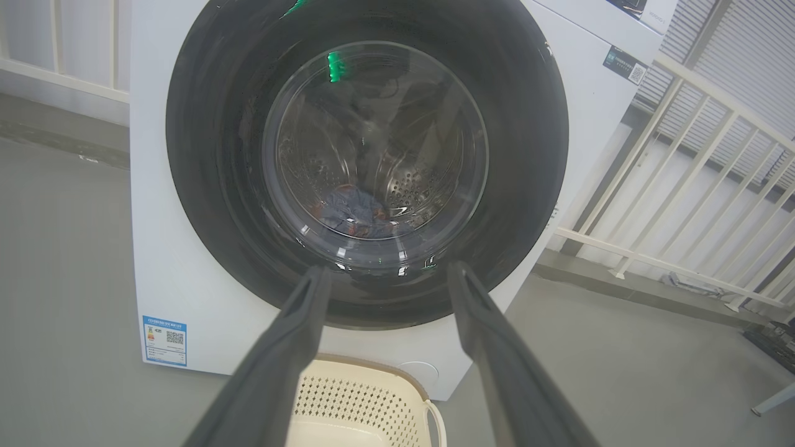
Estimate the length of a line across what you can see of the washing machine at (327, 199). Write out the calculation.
Real span ≈ 60.8 cm
Edges: (131, 199), (571, 199)
Span in the image = 571 - 131 = 440 px
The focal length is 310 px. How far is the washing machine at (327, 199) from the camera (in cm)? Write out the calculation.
Distance = focal length * real span / span in the image = 310 * 60.8 / 440 = 42.8 cm
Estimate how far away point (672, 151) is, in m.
1.380
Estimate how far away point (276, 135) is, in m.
0.383
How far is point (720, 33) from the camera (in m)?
1.133
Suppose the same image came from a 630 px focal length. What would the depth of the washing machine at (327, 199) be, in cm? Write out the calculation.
Distance = focal length * real span / span in the image = 630 * 60.8 / 440 = 87.1 cm
